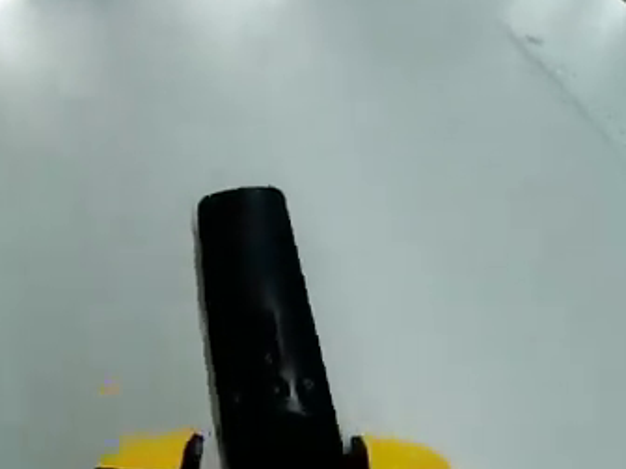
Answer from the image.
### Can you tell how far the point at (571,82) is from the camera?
26.5 cm

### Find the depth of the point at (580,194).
19.5 cm

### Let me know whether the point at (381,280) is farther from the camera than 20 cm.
no

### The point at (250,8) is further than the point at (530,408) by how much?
15.1 cm

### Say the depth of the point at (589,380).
13.6 cm

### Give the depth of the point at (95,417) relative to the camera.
12.0 cm

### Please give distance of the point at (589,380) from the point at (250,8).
33.7 cm

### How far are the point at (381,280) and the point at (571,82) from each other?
26.6 cm

